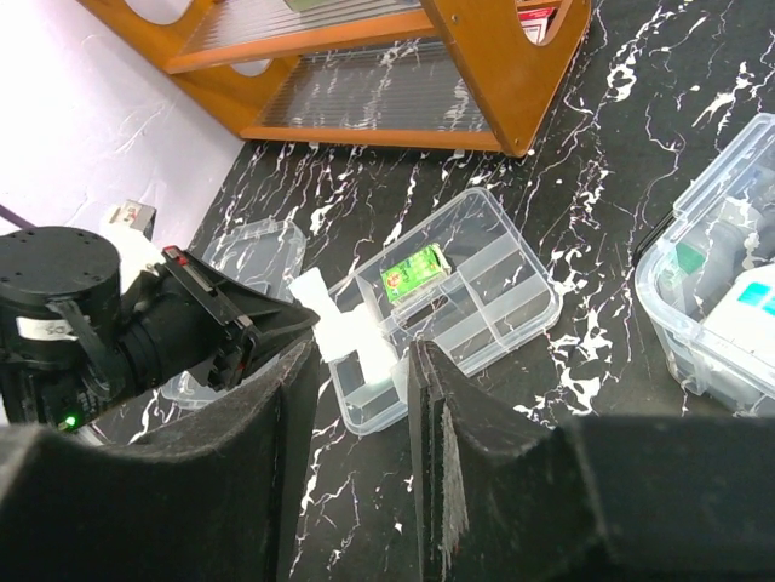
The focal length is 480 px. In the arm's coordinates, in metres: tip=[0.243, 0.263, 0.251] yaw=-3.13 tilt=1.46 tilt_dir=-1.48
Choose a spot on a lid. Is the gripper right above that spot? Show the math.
Lid: pixel (493, 300)
Spot straight below the gripper: (566, 473)
Error right in the image ≈ -0.031 m
Error up in the image ≈ 0.142 m
Image right, in the arm's axes = (cos(yaw), sin(yaw)) = (cos(-3.13), sin(-3.13)) = (-1.000, -0.012)
Image up, in the arm's axes = (-sin(yaw), cos(yaw)) = (0.012, -1.000)
Move = error right · image right + error up · image up = -0.031 · (-1.000, -0.012) + 0.142 · (0.012, -1.000) = (0.033, -0.142) m
Target = tip + move = (0.243, 0.263) + (0.033, -0.142) = (0.276, 0.121) m
Distance to move = √(0.033² + (-0.142)²) = 0.146 m
Lined up (within 0.02 m)? 0.146 ≥ 0.02, so no
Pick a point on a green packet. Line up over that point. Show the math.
Green packet: pixel (426, 266)
Spot straight below the gripper: (566, 473)
Error right in the image ≈ -0.080 m
Error up in the image ≈ 0.183 m
Image right, in the arm's axes = (cos(yaw), sin(yaw)) = (cos(-3.13), sin(-3.13)) = (-1.000, -0.012)
Image up, in the arm's axes = (-sin(yaw), cos(yaw)) = (0.012, -1.000)
Move = error right · image right + error up · image up = -0.080 · (-1.000, -0.012) + 0.183 · (0.012, -1.000) = (0.082, -0.182) m
Target = tip + move = (0.243, 0.263) + (0.082, -0.182) = (0.325, 0.081) m
Distance to move = √(0.082² + (-0.182)²) = 0.200 m
Already lined up (within 0.02 m)? 0.200 ≥ 0.02, so no
